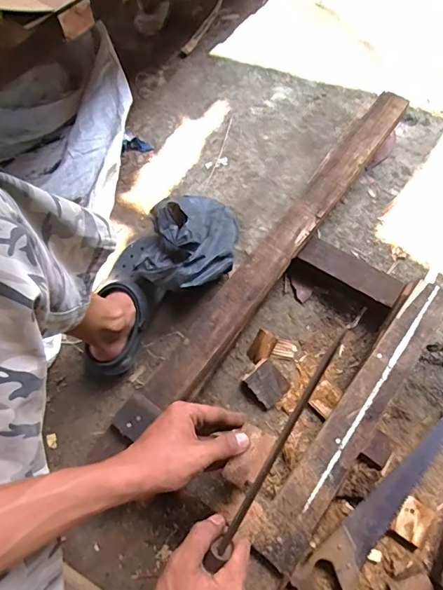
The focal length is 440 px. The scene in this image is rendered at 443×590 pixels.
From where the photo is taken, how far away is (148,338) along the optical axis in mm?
843

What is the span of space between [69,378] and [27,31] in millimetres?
576

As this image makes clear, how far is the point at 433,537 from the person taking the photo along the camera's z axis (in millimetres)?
684

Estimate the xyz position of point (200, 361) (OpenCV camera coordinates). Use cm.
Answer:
(-3.3, 10.8, 70.3)

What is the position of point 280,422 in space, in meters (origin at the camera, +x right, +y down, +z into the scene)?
(0.103, 0.226, 0.771)

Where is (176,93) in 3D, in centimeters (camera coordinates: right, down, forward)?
(-10.9, -49.4, 107.0)

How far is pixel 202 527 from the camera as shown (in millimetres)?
398

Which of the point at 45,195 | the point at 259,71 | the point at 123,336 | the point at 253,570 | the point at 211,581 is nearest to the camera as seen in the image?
the point at 211,581

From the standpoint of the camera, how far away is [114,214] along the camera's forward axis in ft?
3.09

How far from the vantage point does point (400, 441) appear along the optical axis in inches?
29.71

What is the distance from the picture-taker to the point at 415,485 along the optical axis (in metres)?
0.70

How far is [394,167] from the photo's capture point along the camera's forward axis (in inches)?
37.78

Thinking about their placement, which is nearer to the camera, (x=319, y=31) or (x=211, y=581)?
(x=211, y=581)

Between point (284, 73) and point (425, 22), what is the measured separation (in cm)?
42.7

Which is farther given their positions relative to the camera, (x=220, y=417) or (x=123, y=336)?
(x=123, y=336)

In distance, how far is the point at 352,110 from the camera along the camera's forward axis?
1.03 meters

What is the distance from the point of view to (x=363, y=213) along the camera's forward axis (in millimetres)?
921

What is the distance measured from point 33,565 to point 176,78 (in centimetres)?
105.5

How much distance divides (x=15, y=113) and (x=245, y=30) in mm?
626

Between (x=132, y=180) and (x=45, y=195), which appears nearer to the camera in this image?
(x=45, y=195)

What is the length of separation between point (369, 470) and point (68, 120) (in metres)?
0.94

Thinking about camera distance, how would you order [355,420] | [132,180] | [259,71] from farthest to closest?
[259,71] → [132,180] → [355,420]

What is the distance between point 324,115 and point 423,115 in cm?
22.7
